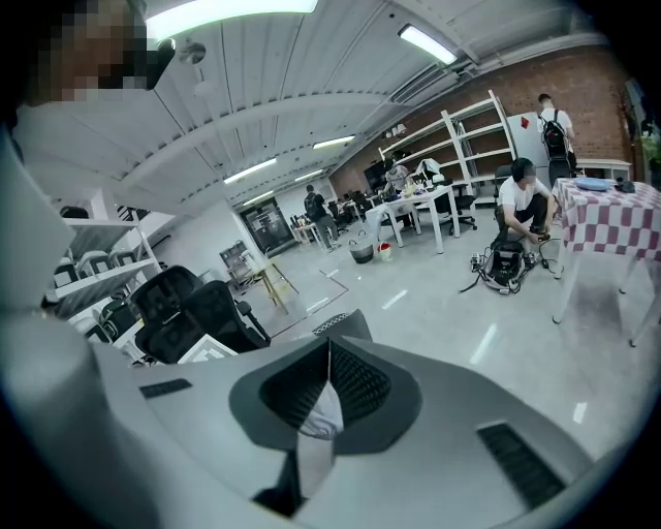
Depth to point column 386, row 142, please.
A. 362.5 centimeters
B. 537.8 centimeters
A
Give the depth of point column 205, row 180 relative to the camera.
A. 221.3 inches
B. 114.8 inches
B
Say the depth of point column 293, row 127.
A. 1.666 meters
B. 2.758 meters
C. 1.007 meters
B
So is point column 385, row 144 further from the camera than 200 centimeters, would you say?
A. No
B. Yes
B
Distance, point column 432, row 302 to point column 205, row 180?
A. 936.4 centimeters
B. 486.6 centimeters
B
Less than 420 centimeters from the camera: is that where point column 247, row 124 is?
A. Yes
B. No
A
